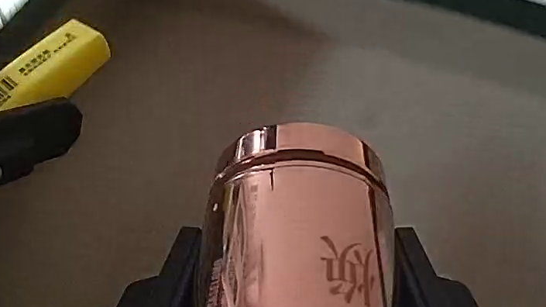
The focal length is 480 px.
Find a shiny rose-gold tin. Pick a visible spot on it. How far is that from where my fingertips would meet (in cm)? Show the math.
Where the fingertips would meet: at (298, 253), depth ≈ 12.9 cm
Shiny rose-gold tin: at (296, 250), depth ≈ 8.7 cm
Ahead = object depth - fingertip depth = 8.7 - 12.9 = -4.2 cm
Right of the fingertips ≈ -0.1 cm
Down from the fingertips ≈ -1.3 cm
Straight-line distance = √(ahead² + right² + down²) = √((-4.2)² + (-0.1)² + (-1.3)²) = 4.4 cm
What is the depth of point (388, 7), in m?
0.212
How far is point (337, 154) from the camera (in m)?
0.105
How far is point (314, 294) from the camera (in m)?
0.081
